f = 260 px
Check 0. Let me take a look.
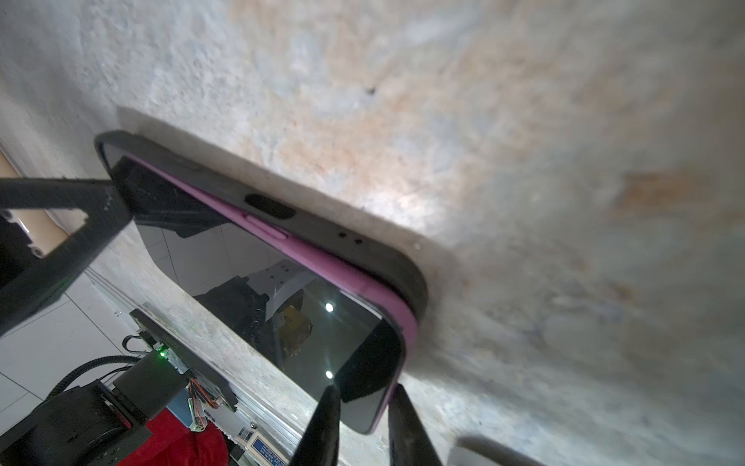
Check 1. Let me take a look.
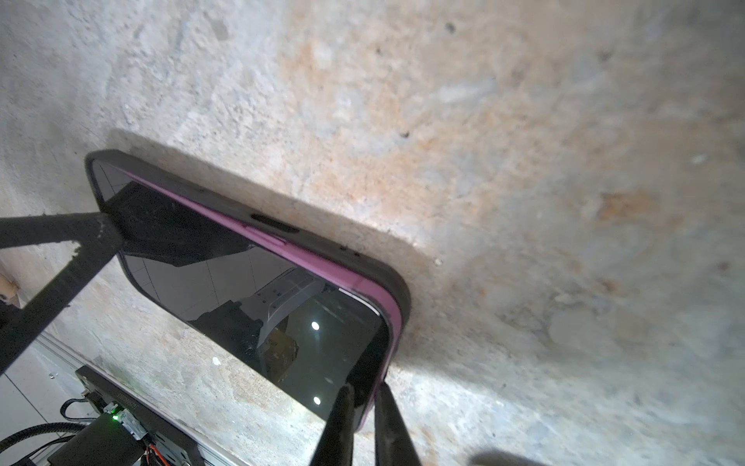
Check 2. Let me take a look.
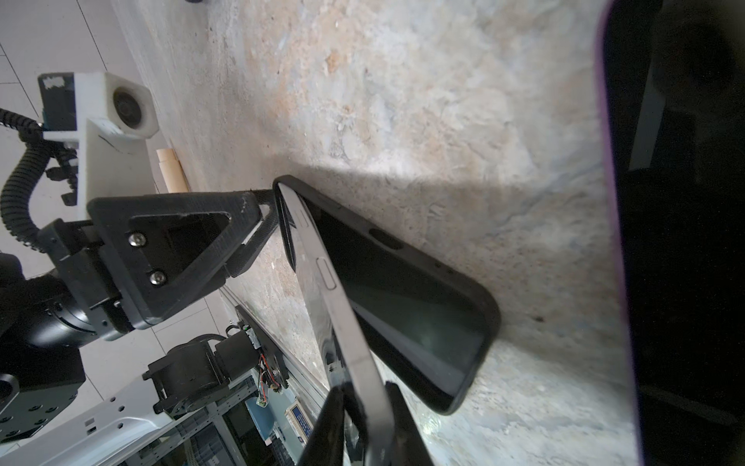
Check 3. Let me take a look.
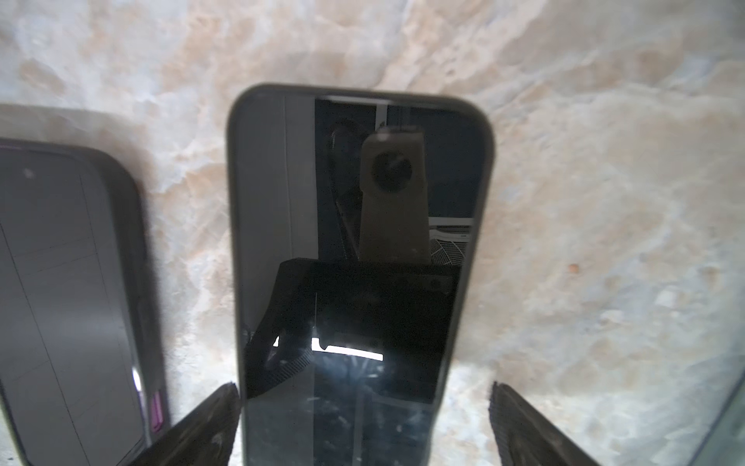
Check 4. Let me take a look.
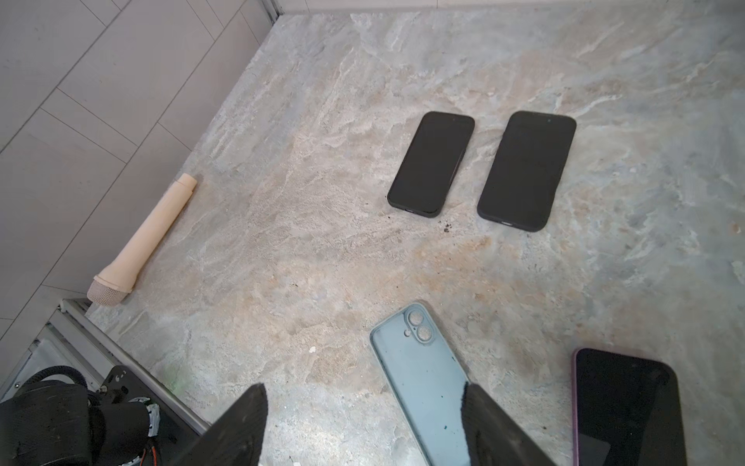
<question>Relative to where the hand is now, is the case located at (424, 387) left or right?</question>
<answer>Right</answer>
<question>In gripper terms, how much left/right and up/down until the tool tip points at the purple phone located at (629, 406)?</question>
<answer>23.3 centimeters right and 12.2 centimeters down</answer>
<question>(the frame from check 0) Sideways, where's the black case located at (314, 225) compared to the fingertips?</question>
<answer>1.2 centimeters left</answer>
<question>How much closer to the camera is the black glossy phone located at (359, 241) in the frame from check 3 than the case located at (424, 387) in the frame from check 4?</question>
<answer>19.0 centimeters</answer>
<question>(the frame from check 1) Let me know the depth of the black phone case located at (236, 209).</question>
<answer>Approx. 9.6 centimeters</answer>
